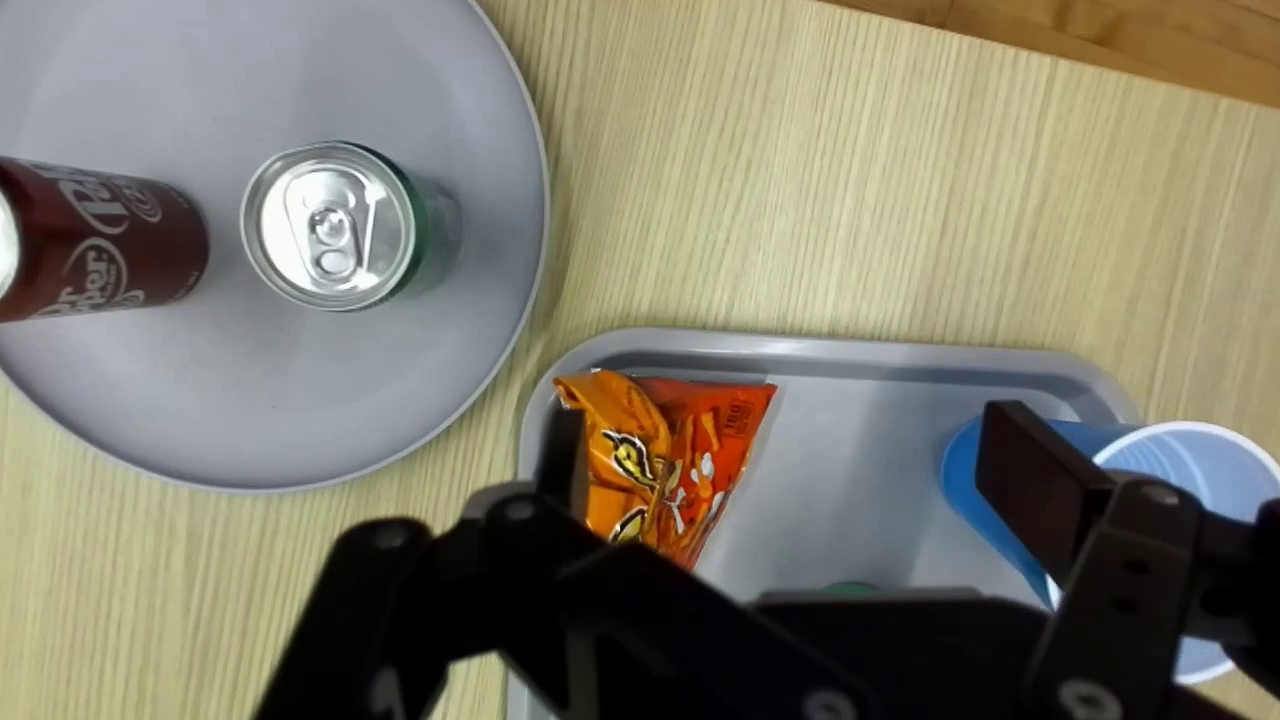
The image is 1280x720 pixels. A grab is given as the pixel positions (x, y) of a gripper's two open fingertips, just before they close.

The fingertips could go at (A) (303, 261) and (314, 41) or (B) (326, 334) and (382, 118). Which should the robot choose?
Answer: B

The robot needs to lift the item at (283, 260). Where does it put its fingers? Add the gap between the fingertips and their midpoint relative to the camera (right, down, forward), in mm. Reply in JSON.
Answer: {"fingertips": [[351, 336], [369, 123]], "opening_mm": 77, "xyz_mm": [-104, -44, 265]}

